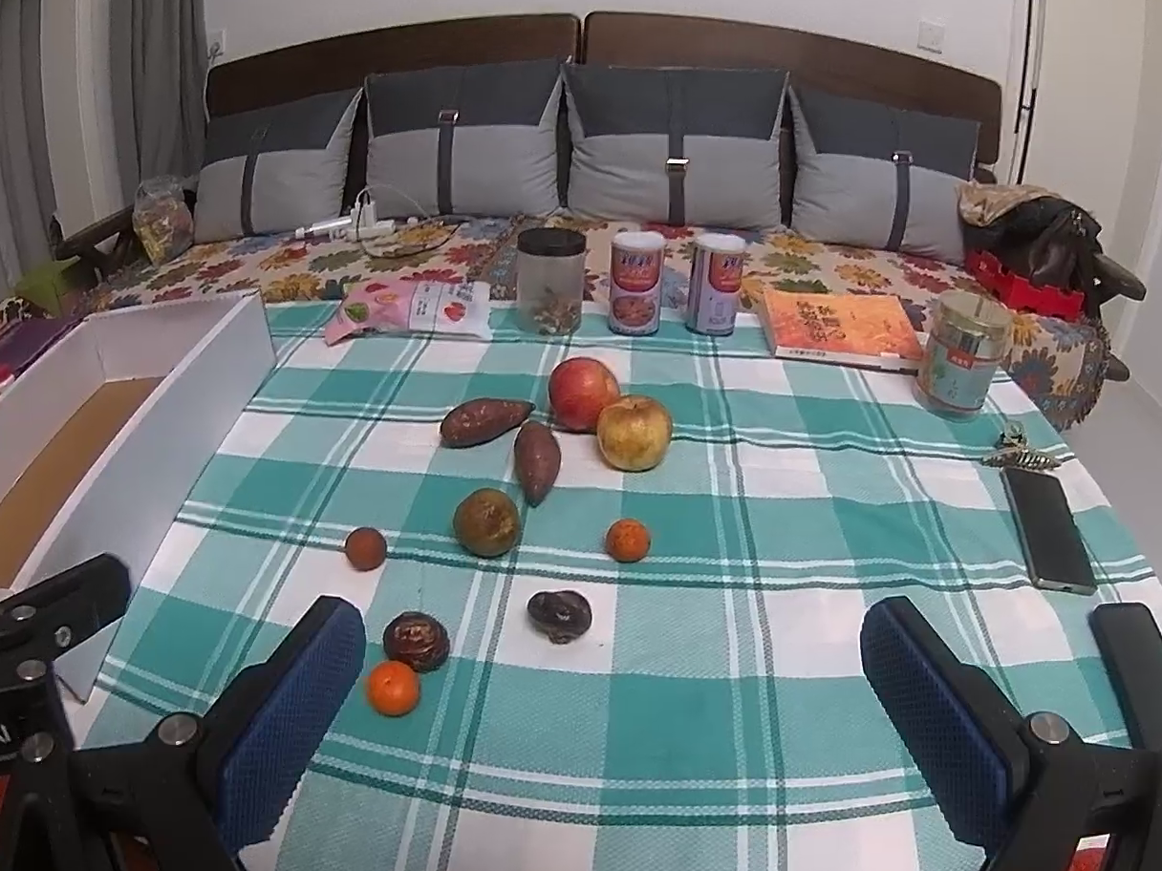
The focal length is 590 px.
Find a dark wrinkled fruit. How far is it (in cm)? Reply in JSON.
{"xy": [560, 612], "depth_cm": 35.1}
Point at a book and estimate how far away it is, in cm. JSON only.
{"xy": [847, 329], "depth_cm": 71.1}
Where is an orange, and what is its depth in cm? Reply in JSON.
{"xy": [390, 686], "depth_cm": 30.2}
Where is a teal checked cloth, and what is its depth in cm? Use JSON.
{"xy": [682, 794], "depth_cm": 27.6}
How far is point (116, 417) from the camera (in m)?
0.536
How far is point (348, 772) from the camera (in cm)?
27.1
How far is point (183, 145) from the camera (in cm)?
146.1
